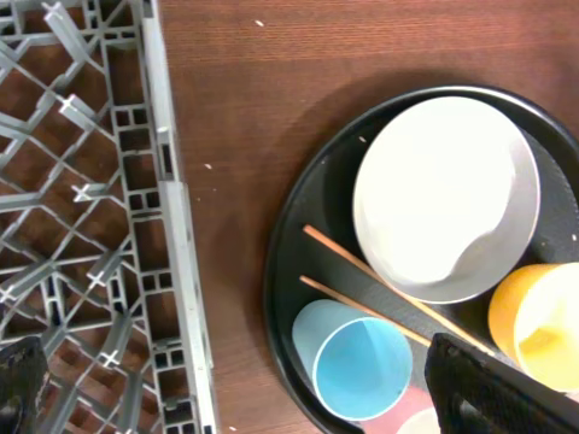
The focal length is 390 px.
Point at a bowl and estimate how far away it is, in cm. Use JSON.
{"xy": [446, 203], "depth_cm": 37.0}
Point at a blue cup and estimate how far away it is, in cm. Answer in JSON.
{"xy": [352, 347], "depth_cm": 32.4}
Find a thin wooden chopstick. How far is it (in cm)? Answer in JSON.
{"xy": [309, 229], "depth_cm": 34.7}
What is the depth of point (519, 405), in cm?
6.5
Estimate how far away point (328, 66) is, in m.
0.349
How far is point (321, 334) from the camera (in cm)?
28.7
